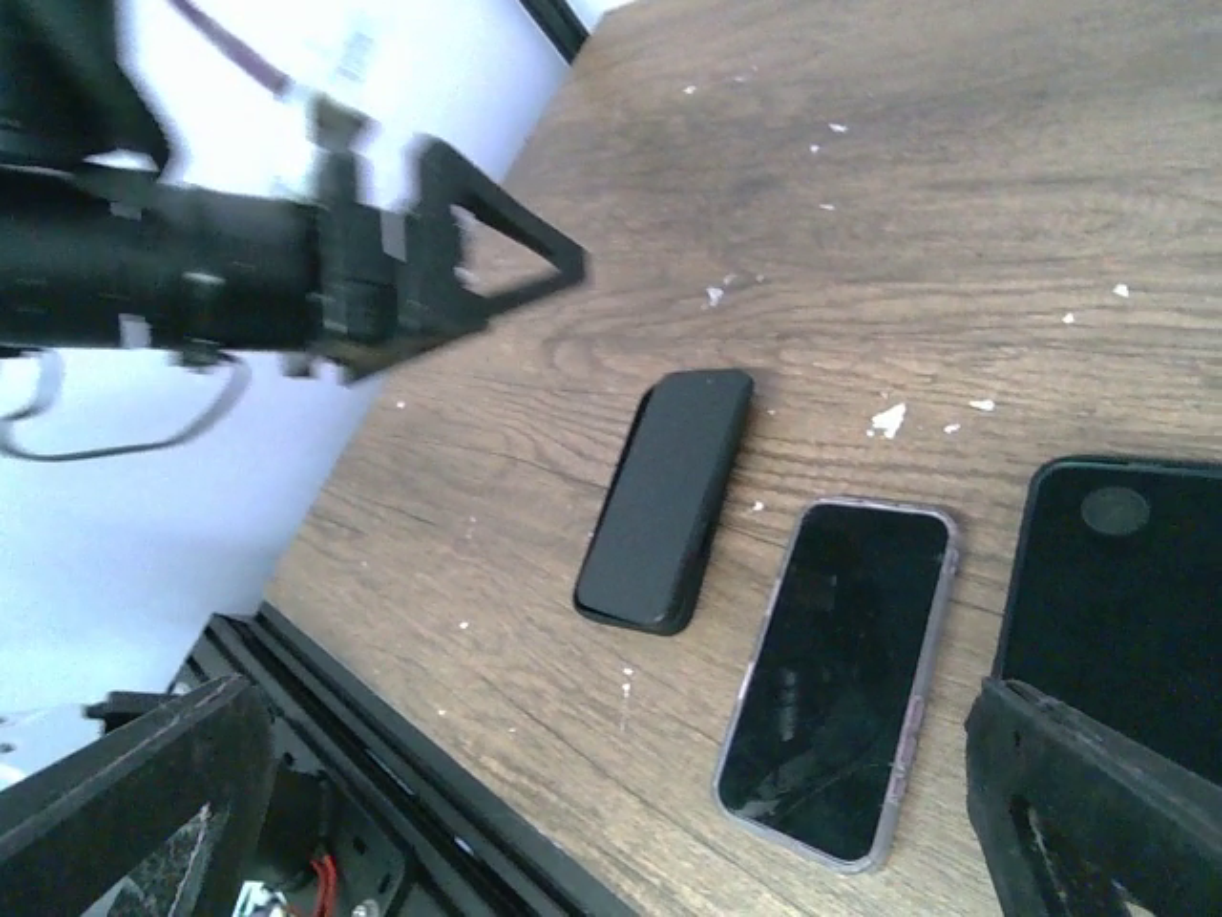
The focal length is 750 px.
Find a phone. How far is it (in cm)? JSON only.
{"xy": [837, 679], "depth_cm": 31.3}
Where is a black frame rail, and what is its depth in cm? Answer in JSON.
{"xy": [382, 765], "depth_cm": 47.2}
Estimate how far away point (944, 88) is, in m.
0.449
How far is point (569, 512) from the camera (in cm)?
47.2
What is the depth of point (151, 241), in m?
0.234
